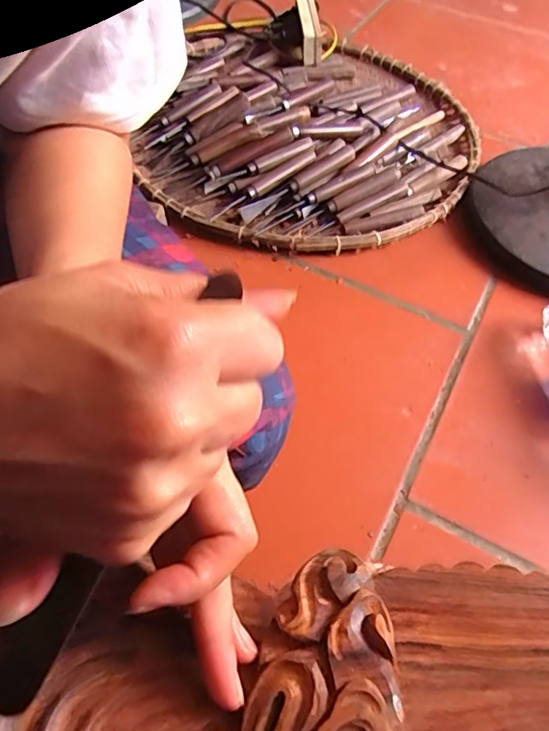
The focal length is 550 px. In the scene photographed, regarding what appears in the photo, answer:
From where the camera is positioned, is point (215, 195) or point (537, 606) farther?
point (215, 195)

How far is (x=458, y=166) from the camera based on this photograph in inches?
30.08

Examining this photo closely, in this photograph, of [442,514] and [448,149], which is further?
[448,149]

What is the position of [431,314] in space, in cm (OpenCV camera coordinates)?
(18.1, -5.9, 63.4)

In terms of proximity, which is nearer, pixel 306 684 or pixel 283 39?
pixel 306 684

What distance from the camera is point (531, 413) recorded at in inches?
21.83

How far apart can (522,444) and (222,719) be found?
42.9 cm

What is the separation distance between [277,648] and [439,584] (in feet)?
0.249

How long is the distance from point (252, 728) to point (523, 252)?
2.025ft

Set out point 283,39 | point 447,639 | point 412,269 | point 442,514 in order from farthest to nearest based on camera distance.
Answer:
point 283,39
point 412,269
point 442,514
point 447,639

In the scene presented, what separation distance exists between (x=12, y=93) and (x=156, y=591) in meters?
0.275

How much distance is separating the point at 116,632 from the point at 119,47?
11.50 inches

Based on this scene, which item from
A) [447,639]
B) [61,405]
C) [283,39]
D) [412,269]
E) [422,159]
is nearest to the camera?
[61,405]

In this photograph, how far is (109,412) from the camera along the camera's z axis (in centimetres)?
13.1

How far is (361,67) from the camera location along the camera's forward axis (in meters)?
0.930

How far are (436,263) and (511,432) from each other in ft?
0.807

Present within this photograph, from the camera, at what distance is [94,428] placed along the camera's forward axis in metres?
0.132

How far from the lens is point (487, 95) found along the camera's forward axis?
0.941 m

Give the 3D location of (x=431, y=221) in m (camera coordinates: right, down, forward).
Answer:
(0.199, -0.183, 0.695)

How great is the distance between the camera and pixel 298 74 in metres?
0.876

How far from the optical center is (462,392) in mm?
560

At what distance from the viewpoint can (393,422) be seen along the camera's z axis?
1.763 feet

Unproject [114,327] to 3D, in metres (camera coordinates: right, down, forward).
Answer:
(-0.039, -0.009, 0.135)
